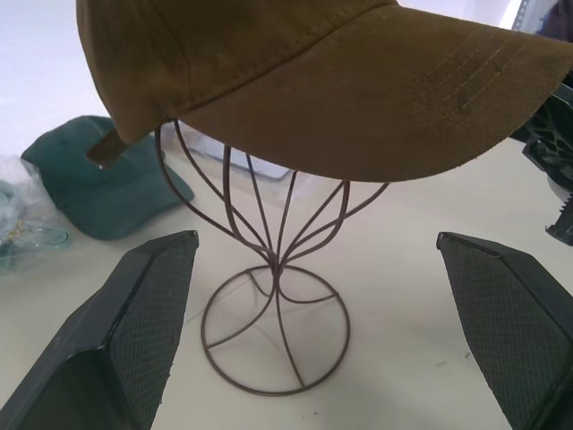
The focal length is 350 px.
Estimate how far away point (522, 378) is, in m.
0.07
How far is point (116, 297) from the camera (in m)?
0.07
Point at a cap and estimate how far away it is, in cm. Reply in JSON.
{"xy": [295, 72], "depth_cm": 13.8}
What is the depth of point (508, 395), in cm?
7.1
